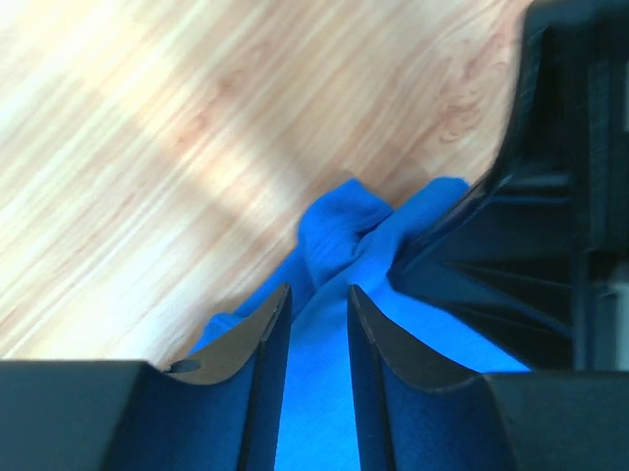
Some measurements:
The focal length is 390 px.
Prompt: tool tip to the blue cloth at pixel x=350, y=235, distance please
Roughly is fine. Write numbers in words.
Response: three centimetres

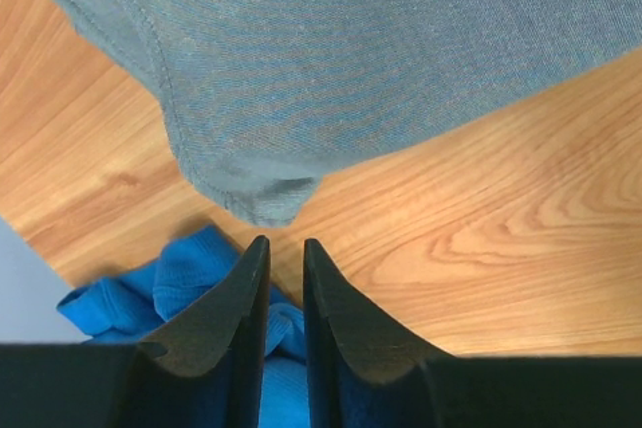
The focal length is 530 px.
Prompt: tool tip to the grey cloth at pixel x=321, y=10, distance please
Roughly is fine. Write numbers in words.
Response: seven centimetres

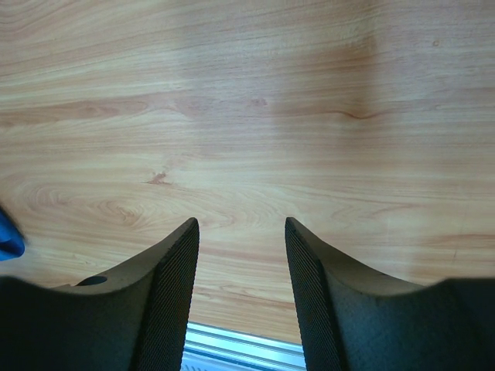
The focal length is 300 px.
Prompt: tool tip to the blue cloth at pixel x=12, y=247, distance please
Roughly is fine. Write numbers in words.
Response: thirty-eight centimetres

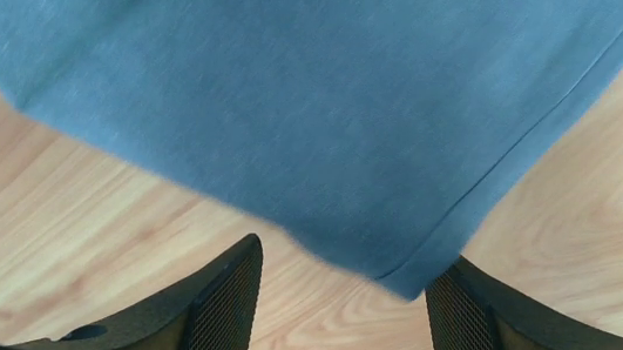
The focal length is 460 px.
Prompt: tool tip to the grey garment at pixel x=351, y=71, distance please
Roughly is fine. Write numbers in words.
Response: six centimetres

